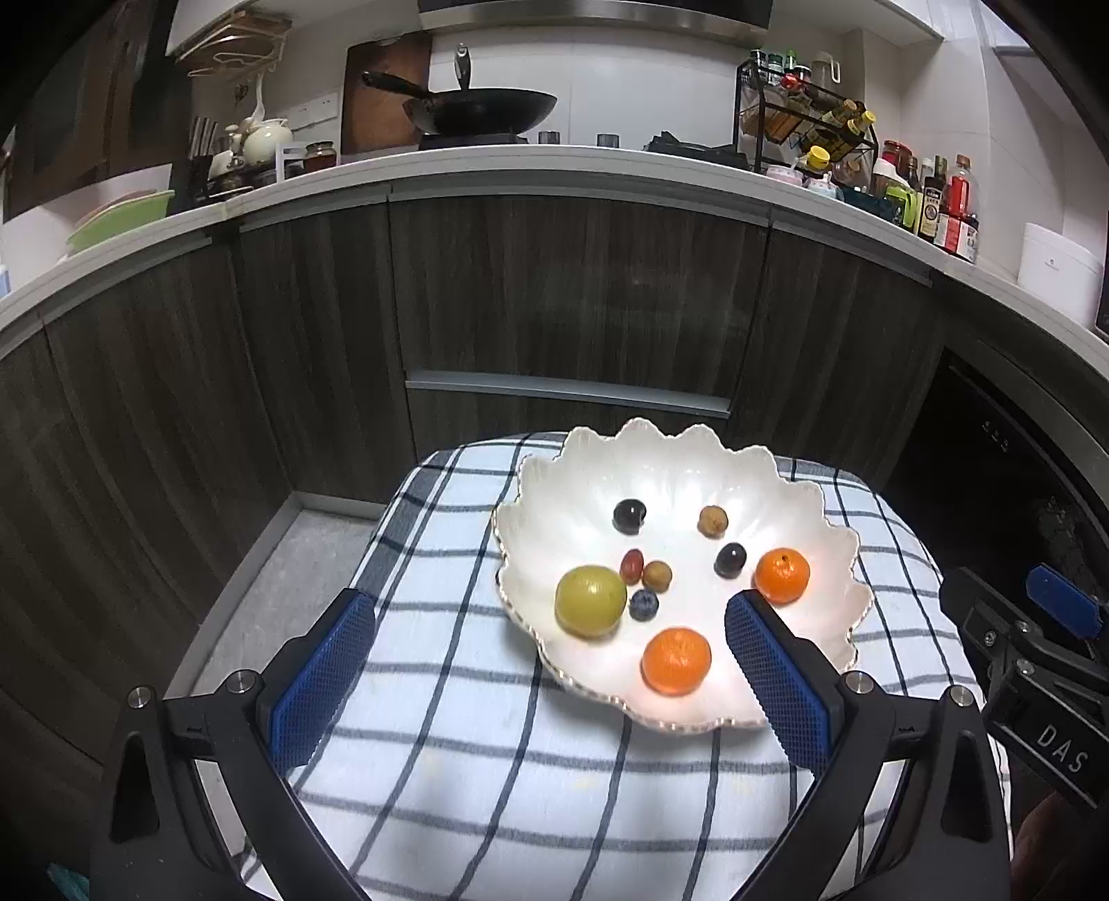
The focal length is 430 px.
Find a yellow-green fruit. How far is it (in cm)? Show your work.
Pixel: (590, 595)
Edge pixels: (555, 601), (626, 601)
Apparent span = 626 - 555 = 71 px
Real span ≈ 4.6 cm
Depth = focal length * real span / apparent span = 430 * 4.6 / 71 = 27.9 cm
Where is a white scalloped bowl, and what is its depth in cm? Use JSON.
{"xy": [556, 527], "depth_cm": 34.1}
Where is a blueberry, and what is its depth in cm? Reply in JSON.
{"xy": [644, 601], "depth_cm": 29.1}
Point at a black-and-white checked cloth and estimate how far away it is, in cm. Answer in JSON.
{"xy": [456, 774], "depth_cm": 20.2}
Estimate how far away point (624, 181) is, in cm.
49.6
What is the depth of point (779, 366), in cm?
63.5
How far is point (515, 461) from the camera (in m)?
0.442
